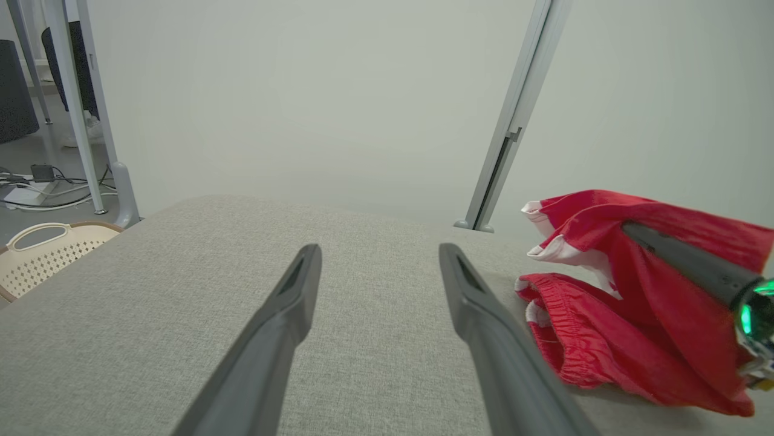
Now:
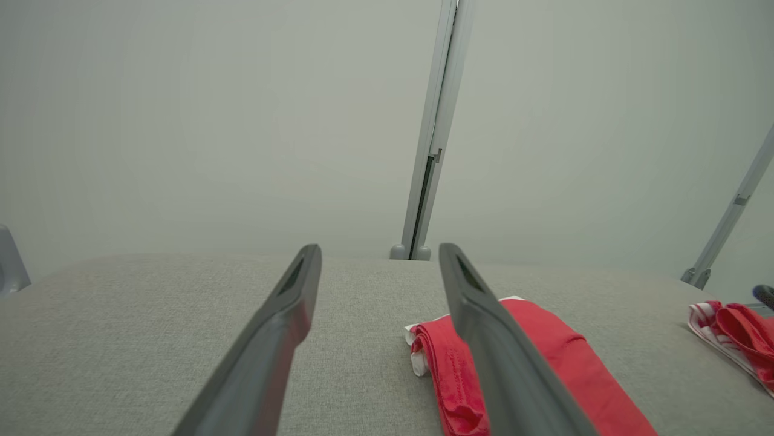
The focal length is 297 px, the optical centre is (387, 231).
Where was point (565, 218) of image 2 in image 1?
hidden
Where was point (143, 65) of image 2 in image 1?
[254, 30]
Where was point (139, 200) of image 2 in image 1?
[238, 153]
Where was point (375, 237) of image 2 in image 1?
[440, 210]
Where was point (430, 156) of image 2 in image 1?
[507, 136]
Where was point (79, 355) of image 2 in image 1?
[222, 260]
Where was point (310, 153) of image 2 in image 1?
[391, 122]
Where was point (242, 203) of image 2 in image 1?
[324, 165]
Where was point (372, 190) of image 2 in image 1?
[444, 163]
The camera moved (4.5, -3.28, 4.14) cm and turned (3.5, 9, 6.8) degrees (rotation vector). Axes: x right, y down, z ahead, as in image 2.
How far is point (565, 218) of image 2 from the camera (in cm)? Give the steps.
Same point in image 1: hidden, so can't triangulate
Depth by eye ≈ 84.7 cm
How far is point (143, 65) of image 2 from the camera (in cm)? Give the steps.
Same point in image 1: (254, 30)
Lens distortion: too large to triangulate
Depth by eye ≈ 55.7 cm
